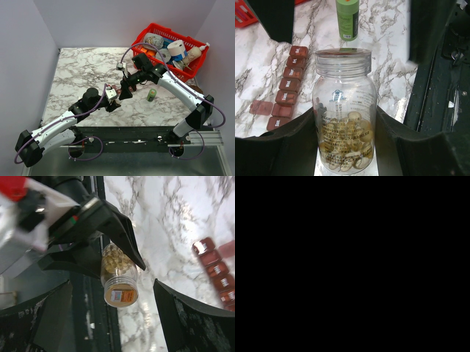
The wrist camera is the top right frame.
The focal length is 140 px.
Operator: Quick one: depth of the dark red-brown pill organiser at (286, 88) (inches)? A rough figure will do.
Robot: roughly 12 inches
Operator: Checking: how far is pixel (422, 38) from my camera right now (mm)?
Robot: roughly 46 millimetres
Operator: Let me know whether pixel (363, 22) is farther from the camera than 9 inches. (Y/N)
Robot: Y
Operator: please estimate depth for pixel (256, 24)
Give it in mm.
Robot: roughly 396 millimetres
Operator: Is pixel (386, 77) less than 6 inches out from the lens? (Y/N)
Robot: N
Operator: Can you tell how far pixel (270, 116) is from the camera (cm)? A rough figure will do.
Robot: roughly 30 centimetres
